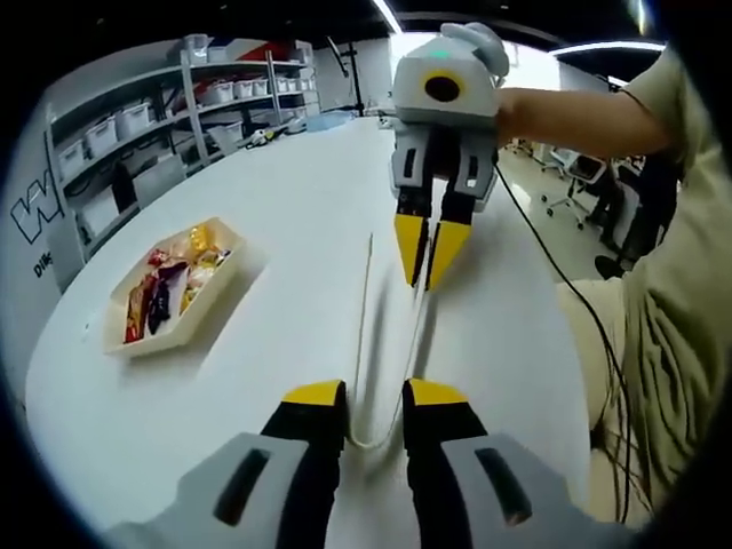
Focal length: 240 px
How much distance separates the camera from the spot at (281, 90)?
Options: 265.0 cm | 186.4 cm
265.0 cm
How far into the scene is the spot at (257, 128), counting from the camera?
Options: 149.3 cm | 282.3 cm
282.3 cm
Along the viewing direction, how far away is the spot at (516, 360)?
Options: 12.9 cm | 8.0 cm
12.9 cm
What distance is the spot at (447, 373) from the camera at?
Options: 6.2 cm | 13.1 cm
13.1 cm
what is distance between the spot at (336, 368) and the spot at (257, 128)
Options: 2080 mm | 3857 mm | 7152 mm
3857 mm
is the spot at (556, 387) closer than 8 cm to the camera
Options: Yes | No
No
